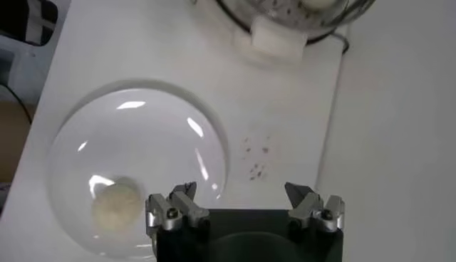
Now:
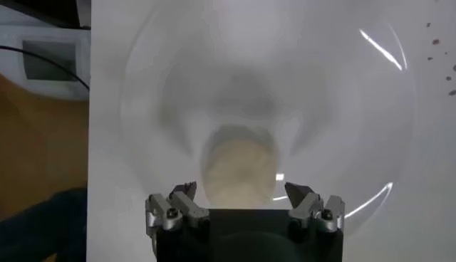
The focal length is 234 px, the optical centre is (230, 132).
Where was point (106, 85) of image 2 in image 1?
[41, 135]
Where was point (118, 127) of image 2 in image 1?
[42, 163]
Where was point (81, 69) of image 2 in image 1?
[14, 79]
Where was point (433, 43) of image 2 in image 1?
[247, 149]
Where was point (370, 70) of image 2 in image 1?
[208, 159]
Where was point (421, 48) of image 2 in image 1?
[241, 151]
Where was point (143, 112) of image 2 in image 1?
[63, 159]
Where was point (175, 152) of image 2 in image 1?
[79, 185]
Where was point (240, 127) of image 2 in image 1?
[125, 177]
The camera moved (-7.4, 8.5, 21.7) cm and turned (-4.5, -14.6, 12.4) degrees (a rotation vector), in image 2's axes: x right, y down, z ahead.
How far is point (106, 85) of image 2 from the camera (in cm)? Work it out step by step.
Same point in image 1: (41, 135)
Lens distortion: small
With the camera's turn undone = (41, 135) rotated by (4.5, 14.6, -12.4) degrees = (127, 146)
Disparity in y = 146 - 85 = 61 px
Pixels from centre = 146 - 132 = 14 px
Depth = (focal length * move down - pixels from centre * move ahead) / disparity = (234 * 8.5 - 14 * 21.7) / 61 = (1989 - 303.8) / 61 = 1685.2 / 61 = 27.6 cm
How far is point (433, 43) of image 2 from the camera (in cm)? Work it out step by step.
Same point in image 1: (247, 149)
Lens distortion: small
With the camera's turn undone = (247, 149) rotated by (4.5, 14.6, -12.4) degrees = (310, 120)
Disparity in x = 310 - 433 = -123 px
Pixels from centre = 310 - 230 = 80 px
Depth = (focal length * move right - pixels from centre * move ahead) / disparity = (234 * (-7.4) - 80 * 21.7) / (-123) = (-1731.6 - 1736) / (-123) = -3467.6 / (-123) = 28.2 cm
